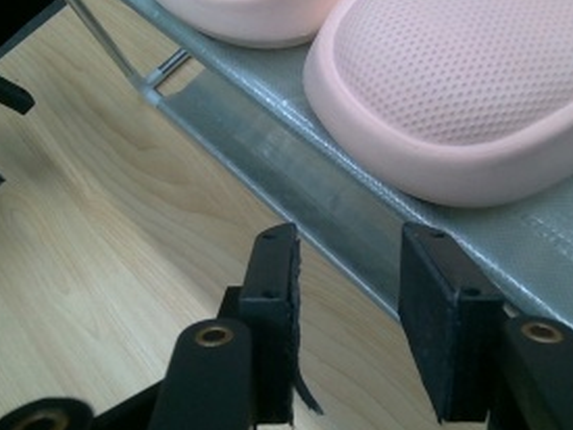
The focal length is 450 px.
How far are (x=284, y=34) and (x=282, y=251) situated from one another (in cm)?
9.5

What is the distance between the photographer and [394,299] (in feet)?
0.990

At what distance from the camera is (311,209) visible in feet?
1.134

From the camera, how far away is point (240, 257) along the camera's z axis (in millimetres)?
346

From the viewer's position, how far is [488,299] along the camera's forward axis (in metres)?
0.071

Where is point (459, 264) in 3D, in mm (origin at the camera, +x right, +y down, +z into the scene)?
(32, 9, 82)

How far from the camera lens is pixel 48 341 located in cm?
35.5

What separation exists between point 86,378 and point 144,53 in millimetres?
299

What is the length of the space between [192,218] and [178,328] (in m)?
0.087

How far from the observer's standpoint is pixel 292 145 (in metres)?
0.371

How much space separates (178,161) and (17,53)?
0.244 metres

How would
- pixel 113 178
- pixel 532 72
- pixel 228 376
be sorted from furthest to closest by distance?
pixel 113 178 > pixel 532 72 > pixel 228 376

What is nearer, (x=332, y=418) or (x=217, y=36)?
(x=217, y=36)

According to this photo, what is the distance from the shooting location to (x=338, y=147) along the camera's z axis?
14.5 cm

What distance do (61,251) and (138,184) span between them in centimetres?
8.3

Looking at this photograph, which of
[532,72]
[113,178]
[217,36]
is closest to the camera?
[532,72]

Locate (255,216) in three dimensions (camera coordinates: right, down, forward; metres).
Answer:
(-0.024, 0.001, 0.357)

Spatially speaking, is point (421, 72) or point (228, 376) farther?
point (421, 72)

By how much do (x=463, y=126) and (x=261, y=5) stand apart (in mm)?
77

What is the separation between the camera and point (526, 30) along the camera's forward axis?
0.132m

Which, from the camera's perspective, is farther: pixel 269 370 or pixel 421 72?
pixel 421 72

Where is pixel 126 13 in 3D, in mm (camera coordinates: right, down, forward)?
(-163, -206, 478)

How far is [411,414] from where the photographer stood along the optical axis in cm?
27.9
